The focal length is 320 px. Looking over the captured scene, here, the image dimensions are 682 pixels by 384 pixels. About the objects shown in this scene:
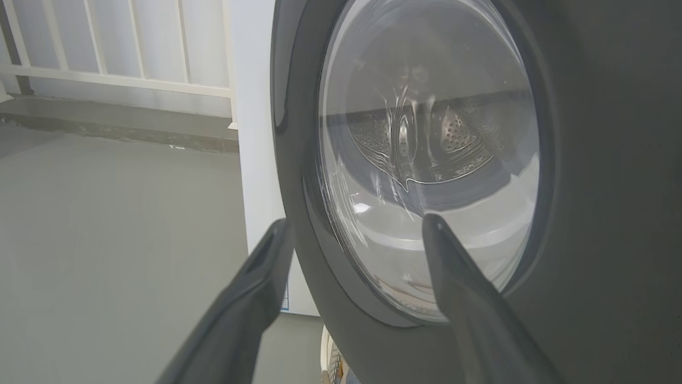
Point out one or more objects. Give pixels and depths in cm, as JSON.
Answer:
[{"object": "white railing", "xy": [106, 79], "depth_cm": 131.9}]

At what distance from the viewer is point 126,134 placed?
1.39 metres

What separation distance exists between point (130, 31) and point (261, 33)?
1126mm

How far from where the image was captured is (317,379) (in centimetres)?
59.5

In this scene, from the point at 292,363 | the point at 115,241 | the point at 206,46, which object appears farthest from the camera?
the point at 206,46

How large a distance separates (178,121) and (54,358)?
3.389 ft

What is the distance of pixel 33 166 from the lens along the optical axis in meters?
1.19

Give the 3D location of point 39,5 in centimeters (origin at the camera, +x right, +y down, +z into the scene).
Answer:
(-113.6, -69.7, 119.1)

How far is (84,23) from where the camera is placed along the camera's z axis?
47.65 inches

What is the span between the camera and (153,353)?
2.037ft

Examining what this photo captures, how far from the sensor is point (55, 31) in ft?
4.06

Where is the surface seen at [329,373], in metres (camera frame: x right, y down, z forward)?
(-0.015, 0.251, 0.473)

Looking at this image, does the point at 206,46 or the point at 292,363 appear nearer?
the point at 292,363

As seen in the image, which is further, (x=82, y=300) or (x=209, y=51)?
(x=209, y=51)

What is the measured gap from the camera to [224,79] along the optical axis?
1267 millimetres

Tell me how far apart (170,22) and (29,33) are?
24.00 inches

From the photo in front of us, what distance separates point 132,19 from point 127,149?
19.64 inches

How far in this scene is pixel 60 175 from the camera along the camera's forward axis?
114.3 cm
